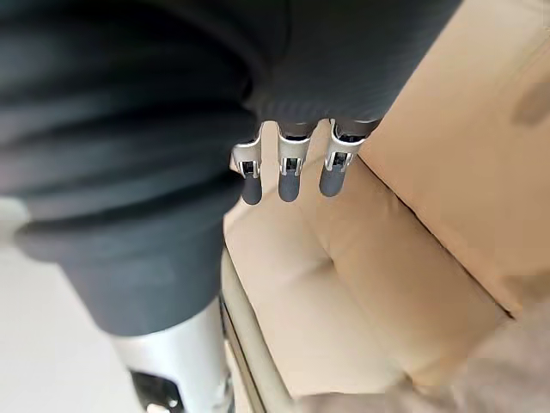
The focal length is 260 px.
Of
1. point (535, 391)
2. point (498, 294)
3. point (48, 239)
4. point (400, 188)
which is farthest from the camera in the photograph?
point (400, 188)

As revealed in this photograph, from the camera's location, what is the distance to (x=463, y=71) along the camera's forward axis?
268 millimetres

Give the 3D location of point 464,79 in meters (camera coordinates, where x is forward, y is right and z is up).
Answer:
(0.271, 0.205, 0.145)

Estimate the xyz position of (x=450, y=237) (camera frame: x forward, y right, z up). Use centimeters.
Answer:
(38.0, 26.6, -2.9)

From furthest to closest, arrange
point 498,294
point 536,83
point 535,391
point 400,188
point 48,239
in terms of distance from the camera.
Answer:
point 400,188, point 498,294, point 536,83, point 535,391, point 48,239

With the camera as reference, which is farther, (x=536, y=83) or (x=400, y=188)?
(x=400, y=188)

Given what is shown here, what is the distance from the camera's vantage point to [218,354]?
74mm

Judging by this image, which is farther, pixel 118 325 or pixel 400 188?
pixel 400 188

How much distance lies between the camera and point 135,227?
51 millimetres

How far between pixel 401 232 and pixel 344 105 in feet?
1.359

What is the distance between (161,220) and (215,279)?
0.024 m

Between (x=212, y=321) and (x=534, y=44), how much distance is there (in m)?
0.322

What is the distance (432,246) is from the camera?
0.411m

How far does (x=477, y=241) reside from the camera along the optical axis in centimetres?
33.6

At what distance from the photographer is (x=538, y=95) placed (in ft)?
0.716

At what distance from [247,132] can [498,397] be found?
211 millimetres

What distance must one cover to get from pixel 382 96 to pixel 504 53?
25.8 cm

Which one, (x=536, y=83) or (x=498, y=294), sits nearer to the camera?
(x=536, y=83)

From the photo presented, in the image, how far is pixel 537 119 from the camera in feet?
0.738

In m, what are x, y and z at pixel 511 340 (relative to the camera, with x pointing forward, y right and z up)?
(0.171, 0.163, -0.082)

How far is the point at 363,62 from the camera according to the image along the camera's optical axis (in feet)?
0.217

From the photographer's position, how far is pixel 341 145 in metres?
0.140

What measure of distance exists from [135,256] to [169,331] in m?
0.021
